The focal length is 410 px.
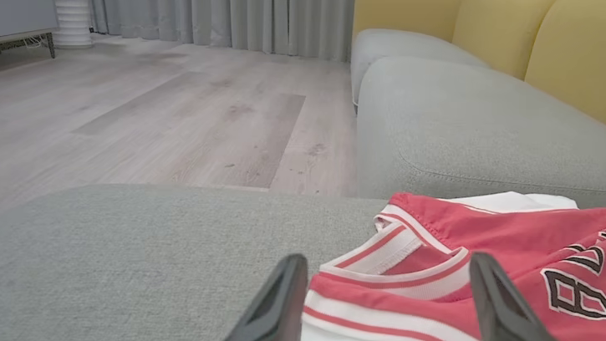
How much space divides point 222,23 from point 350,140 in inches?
88.07

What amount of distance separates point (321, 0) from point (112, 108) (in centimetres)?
207.2

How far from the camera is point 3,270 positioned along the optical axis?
0.28 m

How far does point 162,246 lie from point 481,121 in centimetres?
59.4

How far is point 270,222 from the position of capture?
1.063 feet

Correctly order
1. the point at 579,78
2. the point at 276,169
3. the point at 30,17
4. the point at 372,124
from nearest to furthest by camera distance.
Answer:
1. the point at 372,124
2. the point at 579,78
3. the point at 276,169
4. the point at 30,17

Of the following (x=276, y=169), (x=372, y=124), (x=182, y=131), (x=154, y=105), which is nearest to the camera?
(x=372, y=124)

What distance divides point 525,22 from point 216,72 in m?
1.78

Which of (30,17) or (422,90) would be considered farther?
(30,17)

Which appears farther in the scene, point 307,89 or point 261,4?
point 261,4

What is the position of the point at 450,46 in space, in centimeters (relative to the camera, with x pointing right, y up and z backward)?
(74.5, 63.3, -208.2)

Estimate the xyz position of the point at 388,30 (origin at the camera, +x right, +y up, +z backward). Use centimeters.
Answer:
(49.6, 80.0, -243.5)

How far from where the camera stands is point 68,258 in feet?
0.94

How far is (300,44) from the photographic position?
11.534 feet

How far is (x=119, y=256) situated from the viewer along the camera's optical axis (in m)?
0.29

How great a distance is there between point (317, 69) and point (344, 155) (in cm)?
164.5

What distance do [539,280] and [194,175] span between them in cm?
117.6

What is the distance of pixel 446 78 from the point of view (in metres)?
1.11

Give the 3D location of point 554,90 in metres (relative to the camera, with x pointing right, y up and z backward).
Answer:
(0.796, 0.265, -1.225)

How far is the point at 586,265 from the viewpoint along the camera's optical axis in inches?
9.38

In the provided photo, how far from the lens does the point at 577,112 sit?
35.81 inches

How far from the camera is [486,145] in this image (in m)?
0.61
